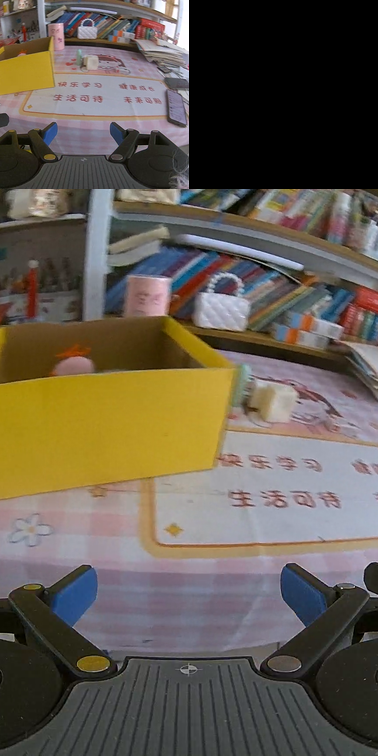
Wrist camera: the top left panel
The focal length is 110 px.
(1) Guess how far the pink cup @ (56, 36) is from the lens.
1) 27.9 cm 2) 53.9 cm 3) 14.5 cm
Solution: 2
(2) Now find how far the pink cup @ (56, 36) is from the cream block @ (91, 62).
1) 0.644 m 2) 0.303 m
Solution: 2
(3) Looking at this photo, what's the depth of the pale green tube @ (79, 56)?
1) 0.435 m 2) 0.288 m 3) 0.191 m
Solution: 1
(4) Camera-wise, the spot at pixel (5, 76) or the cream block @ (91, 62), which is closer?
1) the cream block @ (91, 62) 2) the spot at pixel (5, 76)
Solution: 2
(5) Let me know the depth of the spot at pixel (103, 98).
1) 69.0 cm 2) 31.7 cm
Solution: 2
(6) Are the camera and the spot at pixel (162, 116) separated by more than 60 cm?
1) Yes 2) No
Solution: 2
